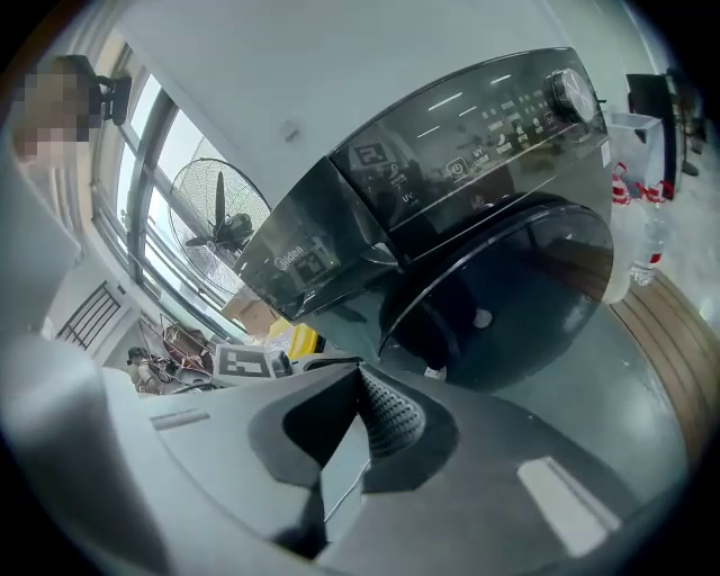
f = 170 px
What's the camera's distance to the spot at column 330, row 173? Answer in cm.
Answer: 12.8 cm
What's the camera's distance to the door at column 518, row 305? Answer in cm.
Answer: 19.5 cm
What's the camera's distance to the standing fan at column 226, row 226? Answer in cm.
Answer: 68.1 cm
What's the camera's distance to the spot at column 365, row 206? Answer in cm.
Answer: 14.0 cm
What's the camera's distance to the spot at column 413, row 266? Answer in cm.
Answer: 18.0 cm
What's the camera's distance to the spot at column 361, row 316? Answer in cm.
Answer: 23.1 cm
